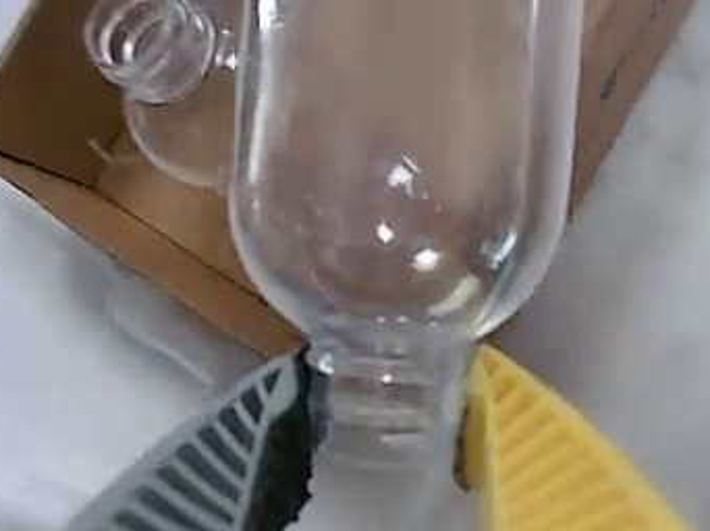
Point column 534, row 349 is at a depth of 244 millimetres.
Along the camera's viewing axis, point column 7, row 21 is 369 millimetres out.
The z-distance from the camera to point column 158, row 422 is 291 millimetres.
Taking depth into account, point column 708, row 258 and point column 7, row 21 are 279 millimetres apart.
Of point column 119, row 312 and point column 708, row 258, the one with the larger depth is point column 119, row 312.
Comparing how far point column 395, row 92 and point column 48, row 30 are from the camera, the nearer is point column 395, row 92.
